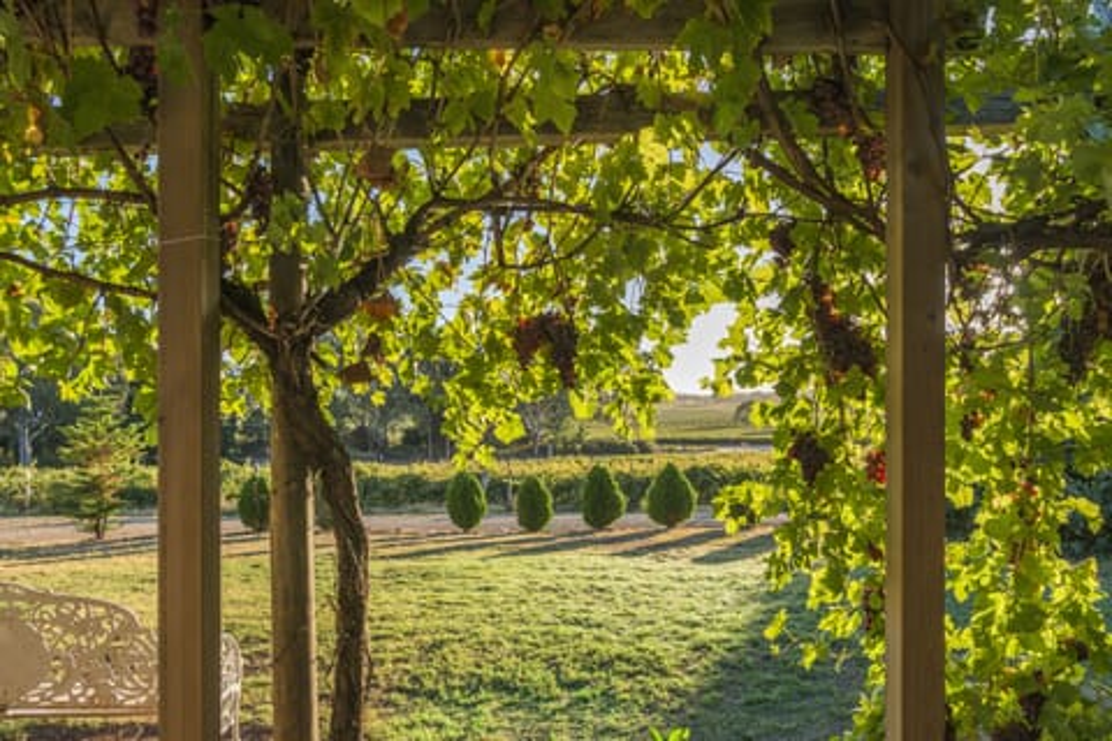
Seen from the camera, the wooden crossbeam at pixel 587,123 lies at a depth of 15.1 ft.
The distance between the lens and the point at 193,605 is 12.6 ft.
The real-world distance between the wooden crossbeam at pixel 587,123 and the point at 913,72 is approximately 3.8 ft.
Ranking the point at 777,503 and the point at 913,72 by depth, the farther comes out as the point at 777,503.
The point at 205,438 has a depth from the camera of 12.7 ft.
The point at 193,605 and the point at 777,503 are 7.0 ft apart.
